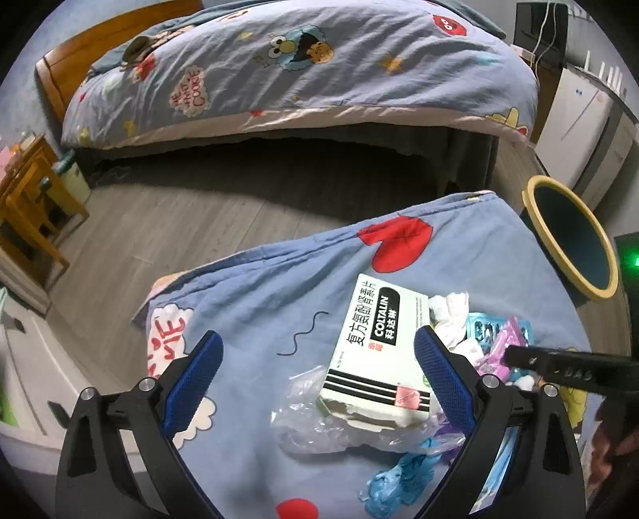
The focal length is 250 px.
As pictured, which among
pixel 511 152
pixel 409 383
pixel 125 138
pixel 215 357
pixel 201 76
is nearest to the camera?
pixel 215 357

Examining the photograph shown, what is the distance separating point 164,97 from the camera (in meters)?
0.51

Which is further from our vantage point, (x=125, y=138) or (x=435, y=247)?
(x=125, y=138)

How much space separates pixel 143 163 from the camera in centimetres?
87.4

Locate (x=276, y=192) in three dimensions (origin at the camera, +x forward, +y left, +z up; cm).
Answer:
(66.7, 12.1, 20.1)

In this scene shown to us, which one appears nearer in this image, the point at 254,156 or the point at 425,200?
the point at 425,200

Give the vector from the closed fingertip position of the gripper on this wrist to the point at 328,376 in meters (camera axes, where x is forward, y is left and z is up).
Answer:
(0.013, -0.006, -0.036)

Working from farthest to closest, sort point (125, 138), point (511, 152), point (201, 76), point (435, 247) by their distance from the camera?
point (511, 152) → point (125, 138) → point (201, 76) → point (435, 247)

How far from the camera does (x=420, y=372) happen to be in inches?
5.82

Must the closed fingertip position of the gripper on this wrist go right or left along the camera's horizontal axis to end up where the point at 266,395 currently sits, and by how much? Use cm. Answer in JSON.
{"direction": "left", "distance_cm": 4.6}

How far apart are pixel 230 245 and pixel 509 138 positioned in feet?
2.07

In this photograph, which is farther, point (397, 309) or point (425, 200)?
point (425, 200)

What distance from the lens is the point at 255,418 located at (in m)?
0.18

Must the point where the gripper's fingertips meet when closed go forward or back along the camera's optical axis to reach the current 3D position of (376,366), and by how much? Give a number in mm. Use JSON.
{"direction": "forward", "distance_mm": 21}

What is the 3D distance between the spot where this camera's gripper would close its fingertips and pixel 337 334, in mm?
93

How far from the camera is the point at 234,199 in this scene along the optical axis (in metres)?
0.67

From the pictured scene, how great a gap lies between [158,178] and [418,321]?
3.307 feet

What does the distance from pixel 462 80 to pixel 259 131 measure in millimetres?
484

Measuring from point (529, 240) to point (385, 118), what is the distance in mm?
325

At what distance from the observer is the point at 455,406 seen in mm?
66

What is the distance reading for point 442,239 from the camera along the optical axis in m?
0.27

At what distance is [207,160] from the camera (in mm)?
796

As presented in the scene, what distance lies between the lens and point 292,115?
0.46m

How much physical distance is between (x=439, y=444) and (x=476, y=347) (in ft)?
0.31

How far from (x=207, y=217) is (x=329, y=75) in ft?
1.59

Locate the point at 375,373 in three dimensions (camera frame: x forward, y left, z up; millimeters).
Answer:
(146, -36, -72)

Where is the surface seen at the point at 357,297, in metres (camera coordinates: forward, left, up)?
(0.204, -0.032, -0.028)
